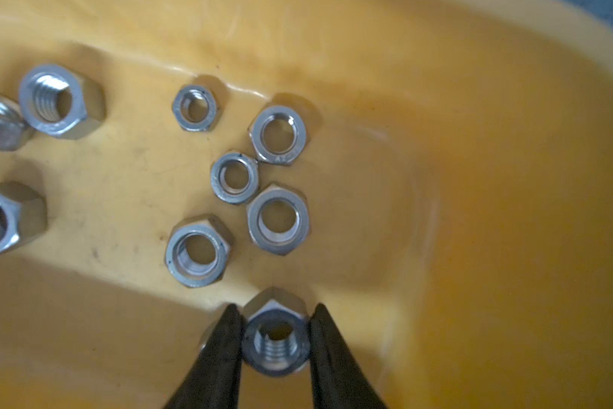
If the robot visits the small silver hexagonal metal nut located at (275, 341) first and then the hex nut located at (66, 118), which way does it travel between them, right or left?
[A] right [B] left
[B]
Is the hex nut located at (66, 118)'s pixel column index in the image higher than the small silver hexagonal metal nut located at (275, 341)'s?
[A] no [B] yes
[A]
